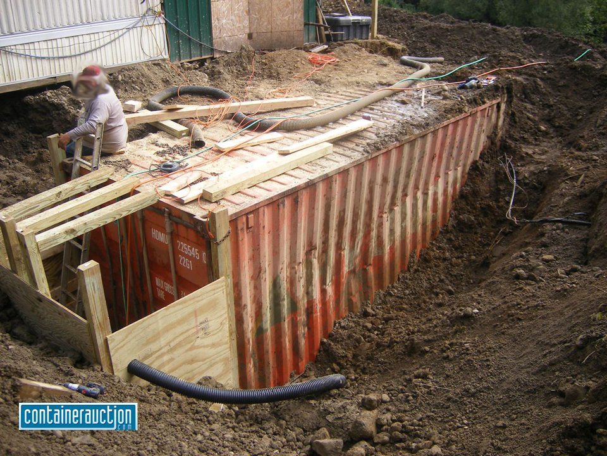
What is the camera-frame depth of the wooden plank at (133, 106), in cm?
821.1
